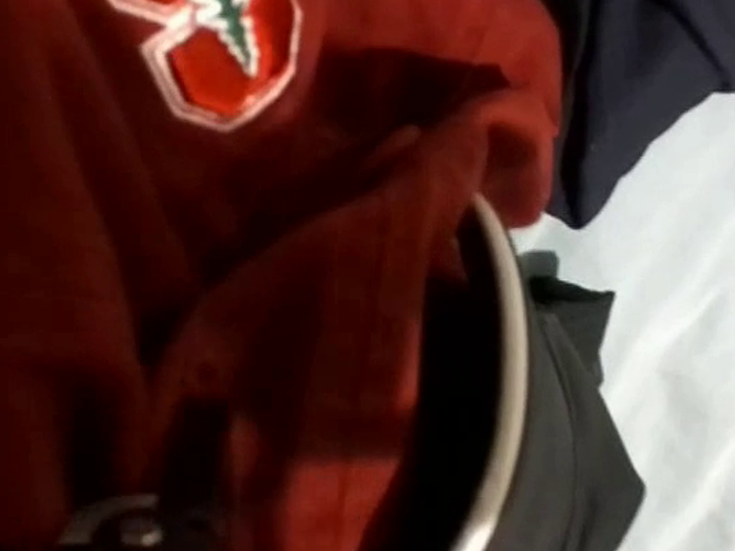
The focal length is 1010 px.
- How much distance separates the camera from pixel (46, 172)?
a: 0.062 m
b: 0.132 m
c: 0.042 m
d: 0.090 m
- b: 0.132 m
- From the camera's point of view, is pixel (647, 379) or pixel (601, 57) farther away?
a: pixel (601, 57)
b: pixel (647, 379)
- b: pixel (647, 379)
- What's the camera depth reading for pixel (187, 509)?
a: 0.037 m
b: 0.067 m
c: 0.123 m
- c: 0.123 m
- Let me know whether pixel (698, 83) is farther from the camera than 0.1 m.
a: No
b: Yes
- b: Yes
